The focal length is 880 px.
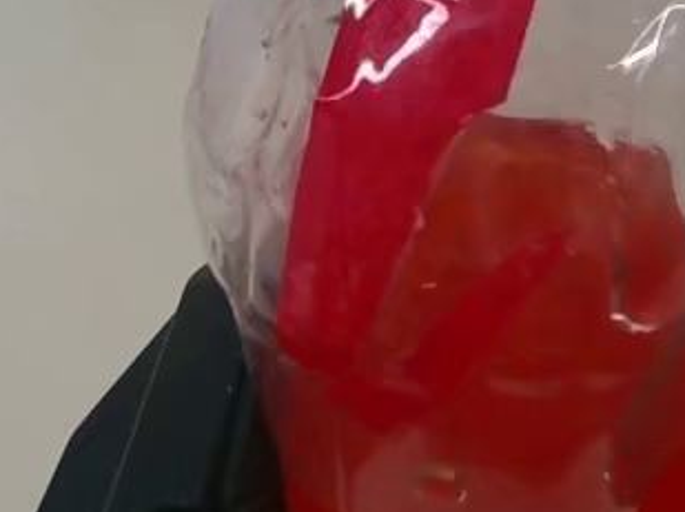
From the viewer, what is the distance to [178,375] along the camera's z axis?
72 mm

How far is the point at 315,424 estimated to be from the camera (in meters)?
0.071

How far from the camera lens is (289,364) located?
6.9 cm

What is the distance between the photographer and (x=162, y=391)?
71mm

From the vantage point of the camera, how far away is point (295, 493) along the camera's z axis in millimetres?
76

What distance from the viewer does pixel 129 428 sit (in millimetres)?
68

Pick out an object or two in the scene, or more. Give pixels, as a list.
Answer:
- bulging clear plastic bottle (508, 258)
